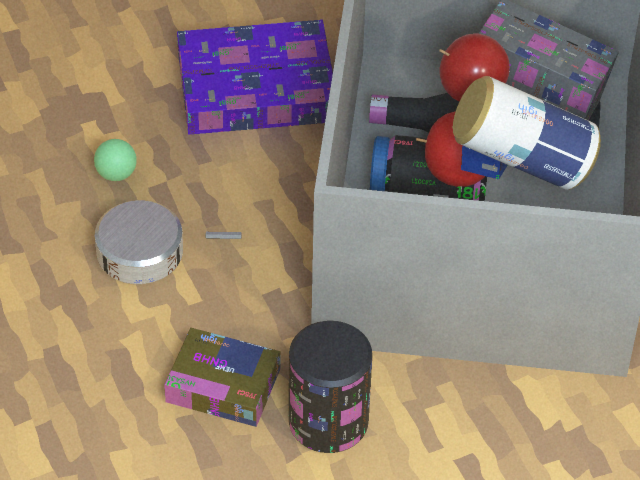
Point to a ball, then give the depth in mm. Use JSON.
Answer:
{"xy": [115, 160], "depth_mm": 2142}

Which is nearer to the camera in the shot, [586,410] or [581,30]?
[586,410]

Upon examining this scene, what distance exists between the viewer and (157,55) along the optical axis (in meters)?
2.289

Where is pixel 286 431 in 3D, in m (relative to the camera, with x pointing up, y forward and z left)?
(-0.176, 1.981, 0.031)

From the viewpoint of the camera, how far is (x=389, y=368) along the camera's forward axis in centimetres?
202.9

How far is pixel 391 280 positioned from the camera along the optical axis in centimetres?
195.7

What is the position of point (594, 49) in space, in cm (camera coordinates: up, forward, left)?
(18.7, 211.3, -27.0)

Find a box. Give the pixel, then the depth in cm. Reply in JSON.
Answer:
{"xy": [551, 59], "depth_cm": 209.3}

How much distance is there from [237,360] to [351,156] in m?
0.302

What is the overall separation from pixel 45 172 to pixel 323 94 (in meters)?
0.295

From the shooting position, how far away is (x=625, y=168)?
85.90 inches

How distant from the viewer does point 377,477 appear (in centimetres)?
195.0

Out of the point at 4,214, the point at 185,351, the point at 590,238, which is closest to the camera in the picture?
the point at 590,238

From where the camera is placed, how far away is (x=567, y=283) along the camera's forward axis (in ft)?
6.336

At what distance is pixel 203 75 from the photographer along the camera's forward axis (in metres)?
2.224

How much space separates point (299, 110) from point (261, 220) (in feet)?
0.448

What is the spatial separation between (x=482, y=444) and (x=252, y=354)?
22.9 cm

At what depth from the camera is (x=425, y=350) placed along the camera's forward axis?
2.032 metres

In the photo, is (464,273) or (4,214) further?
(4,214)
